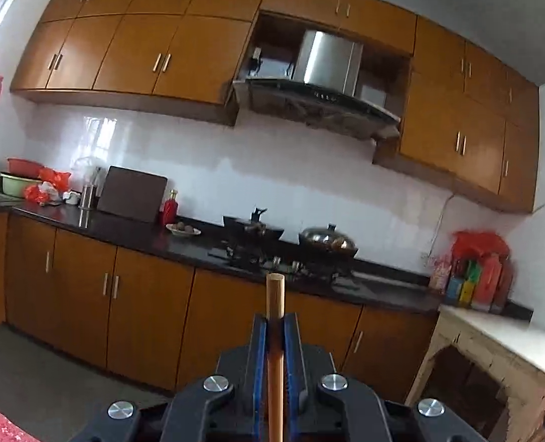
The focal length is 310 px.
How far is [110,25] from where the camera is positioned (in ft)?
4.667

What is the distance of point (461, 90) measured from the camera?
149.2 cm

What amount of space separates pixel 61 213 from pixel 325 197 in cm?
156.3

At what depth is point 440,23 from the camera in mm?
1510

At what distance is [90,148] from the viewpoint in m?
1.824

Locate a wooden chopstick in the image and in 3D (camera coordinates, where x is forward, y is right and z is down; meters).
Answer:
[276,371], at (0.117, 0.001, 0.062)

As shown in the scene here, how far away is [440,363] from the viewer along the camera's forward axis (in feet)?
4.094

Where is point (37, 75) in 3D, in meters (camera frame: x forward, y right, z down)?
(1.422, -1.522, -0.987)

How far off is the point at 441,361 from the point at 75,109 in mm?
2778

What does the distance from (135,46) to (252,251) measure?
1.342m

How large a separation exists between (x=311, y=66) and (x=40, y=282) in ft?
6.037

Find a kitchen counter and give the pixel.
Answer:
(177, 239)

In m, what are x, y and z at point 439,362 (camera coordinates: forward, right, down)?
(1.246, 0.824, 0.682)

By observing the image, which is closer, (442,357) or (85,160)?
(442,357)

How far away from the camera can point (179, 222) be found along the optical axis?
173.7 cm

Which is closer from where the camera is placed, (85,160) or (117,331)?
(117,331)

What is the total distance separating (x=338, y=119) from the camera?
1603mm

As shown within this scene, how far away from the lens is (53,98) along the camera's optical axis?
1.642 metres

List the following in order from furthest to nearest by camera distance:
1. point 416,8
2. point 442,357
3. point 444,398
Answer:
point 416,8 > point 442,357 > point 444,398
